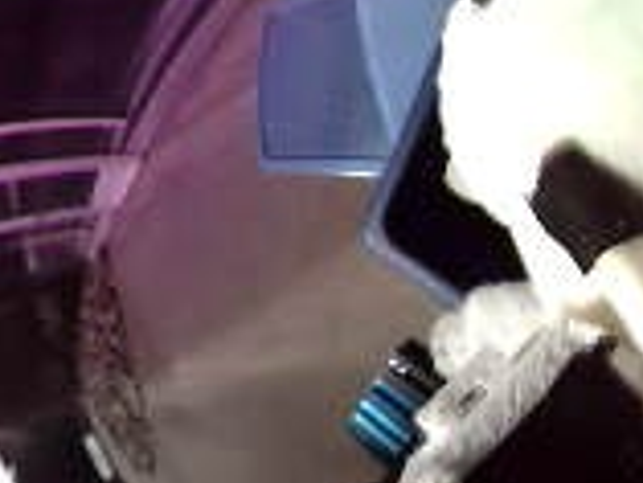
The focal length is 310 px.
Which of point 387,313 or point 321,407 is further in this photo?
point 321,407

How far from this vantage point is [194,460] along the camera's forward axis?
8.881ft

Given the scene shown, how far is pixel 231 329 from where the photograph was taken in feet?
6.06

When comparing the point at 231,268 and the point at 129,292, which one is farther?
the point at 129,292

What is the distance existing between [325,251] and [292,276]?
0.23 meters

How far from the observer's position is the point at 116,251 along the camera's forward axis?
10.255 feet

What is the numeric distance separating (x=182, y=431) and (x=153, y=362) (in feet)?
2.71

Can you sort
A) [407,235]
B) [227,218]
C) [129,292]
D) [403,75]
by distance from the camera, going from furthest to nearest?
[129,292] > [227,218] > [403,75] > [407,235]

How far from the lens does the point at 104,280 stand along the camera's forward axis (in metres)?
3.44

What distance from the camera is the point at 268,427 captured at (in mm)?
1763

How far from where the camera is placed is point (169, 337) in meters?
2.51

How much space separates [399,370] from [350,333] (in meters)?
0.96

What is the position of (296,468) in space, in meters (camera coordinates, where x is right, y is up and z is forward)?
(-0.162, -1.433, 1.638)

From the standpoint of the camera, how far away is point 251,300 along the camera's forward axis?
5.496ft

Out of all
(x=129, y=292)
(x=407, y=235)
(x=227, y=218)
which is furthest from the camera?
(x=129, y=292)

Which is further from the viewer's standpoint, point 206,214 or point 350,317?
point 206,214

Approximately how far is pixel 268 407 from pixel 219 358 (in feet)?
1.73

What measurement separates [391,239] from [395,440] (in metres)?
0.32

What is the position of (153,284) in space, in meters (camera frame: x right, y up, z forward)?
(-1.494, -0.333, 2.557)

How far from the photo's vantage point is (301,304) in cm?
144.0

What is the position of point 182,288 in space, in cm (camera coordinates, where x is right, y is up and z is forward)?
(-104.0, -32.1, 219.2)

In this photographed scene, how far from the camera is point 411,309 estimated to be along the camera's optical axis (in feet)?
3.58

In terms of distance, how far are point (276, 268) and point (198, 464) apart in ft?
9.03
